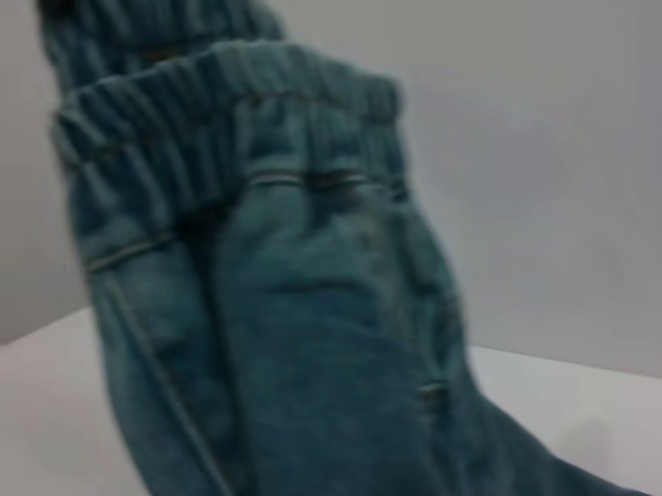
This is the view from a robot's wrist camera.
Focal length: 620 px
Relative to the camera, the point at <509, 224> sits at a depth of 38.7 cm.
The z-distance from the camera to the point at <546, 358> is 41.6 cm.
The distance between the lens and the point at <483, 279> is 41.6 cm.
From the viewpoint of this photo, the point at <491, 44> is 34.6 cm away.
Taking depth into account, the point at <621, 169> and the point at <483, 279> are 11.5 cm apart.
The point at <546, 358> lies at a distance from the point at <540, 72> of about 18.6 cm.
